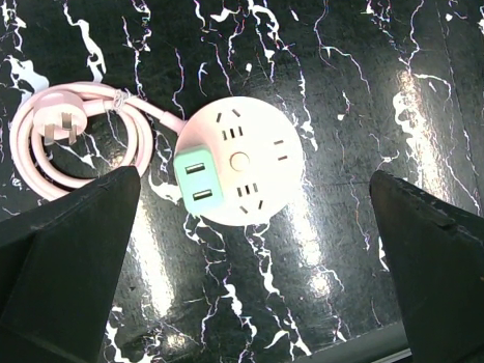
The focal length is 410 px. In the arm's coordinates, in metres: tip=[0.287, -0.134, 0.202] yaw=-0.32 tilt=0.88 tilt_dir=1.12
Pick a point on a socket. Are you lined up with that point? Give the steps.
Socket: pixel (251, 138)
Going straight down, the gripper lands at: (223, 155)
Error right in the picture ≈ 0.021 m
Error up in the picture ≈ 0.013 m
Picture right, in the arm's axes = (cos(yaw), sin(yaw)) = (cos(-0.32), sin(-0.32)) = (0.949, -0.315)
Picture up, in the arm's axes = (-sin(yaw), cos(yaw)) = (0.315, 0.949)
Move = error right * picture right + error up * picture up = 0.021 * (0.949, -0.315) + 0.013 * (0.315, 0.949) = (0.024, 0.006) m
Target = tip + move = (0.287, -0.134) + (0.024, 0.006) = (0.311, -0.128) m
Distance to move = sqrt(0.024^2 + 0.006^2) = 0.025 m
Lined up (within 0.02 m)? 0.025 >= 0.02, so no
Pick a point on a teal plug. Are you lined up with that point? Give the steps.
Teal plug: pixel (195, 171)
Going straight down, the gripper lands at: (223, 155)
Error right in the picture ≈ -0.022 m
Error up in the picture ≈ -0.008 m
Picture right, in the arm's axes = (cos(yaw), sin(yaw)) = (cos(-0.32), sin(-0.32)) = (0.949, -0.315)
Picture up, in the arm's axes = (-sin(yaw), cos(yaw)) = (0.315, 0.949)
Move = error right * picture right + error up * picture up = -0.022 * (0.949, -0.315) + (-0.008) * (0.315, 0.949) = (-0.023, -0.001) m
Target = tip + move = (0.287, -0.134) + (-0.023, -0.001) = (0.264, -0.135) m
Distance to move = sqrt((-0.023)^2 + (-0.001)^2) = 0.023 m
Lined up (within 0.02 m)? 0.023 >= 0.02, so no
